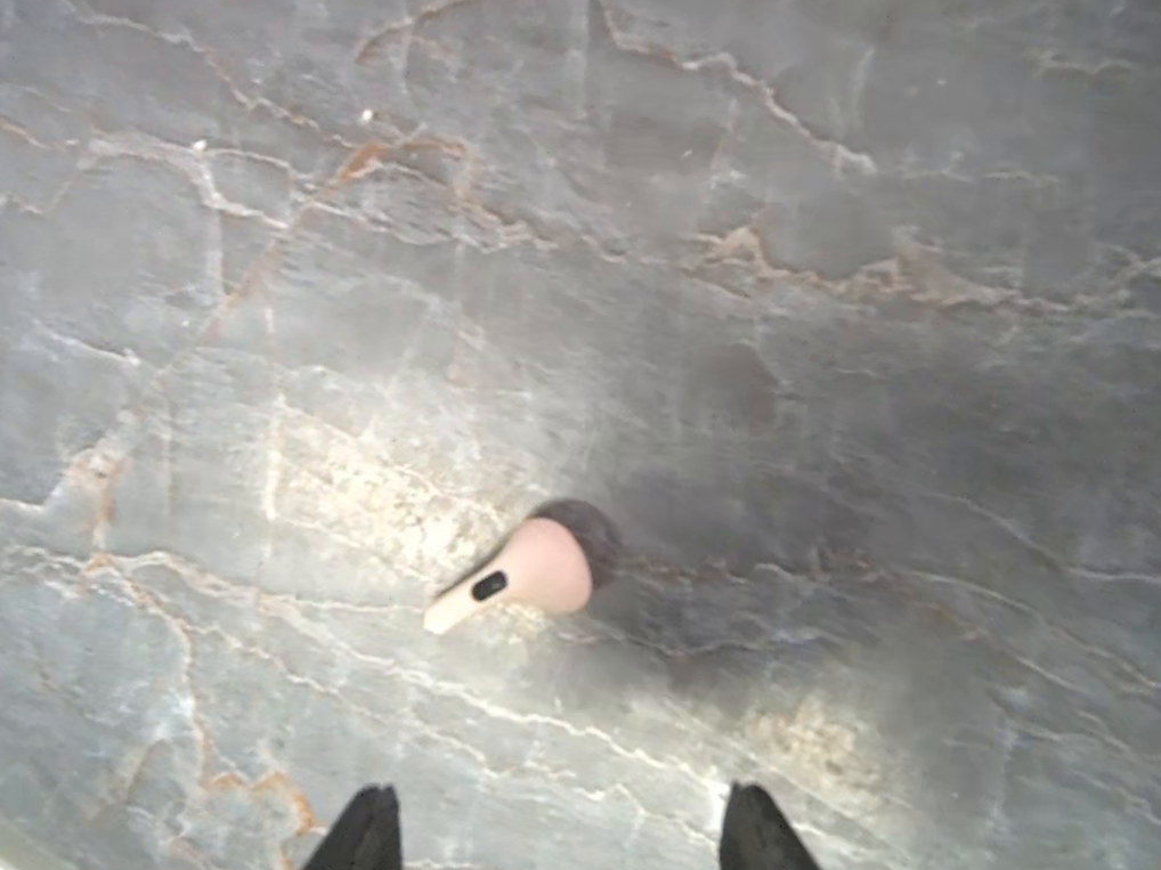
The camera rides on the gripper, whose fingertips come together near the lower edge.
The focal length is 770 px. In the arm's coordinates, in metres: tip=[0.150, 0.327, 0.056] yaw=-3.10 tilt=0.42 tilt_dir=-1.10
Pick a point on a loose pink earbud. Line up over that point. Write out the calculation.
Loose pink earbud: at (527, 579)
Where the gripper would land: (604, 671)
Gap right in the picture ≈ -0.013 m
Gap up in the picture ≈ 0.016 m
Picture right, in the arm's axes = (cos(yaw), sin(yaw)) = (cos(-3.10), sin(-3.10)) = (-0.999, -0.042)
Picture up, in the arm's axes = (-sin(yaw), cos(yaw)) = (0.042, -0.999)
Move = gap right × picture right + gap up × picture up = -0.013 × (-0.999, -0.042) + 0.016 × (0.042, -0.999) = (0.014, -0.015) m
Target = tip + move = (0.150, 0.327) + (0.014, -0.015) = (0.164, 0.312) m
Length of the move = √(0.014² + (-0.015)²) = 0.021 m
Lined up already (within 0.02 m)? 0.021 ≥ 0.02, so no
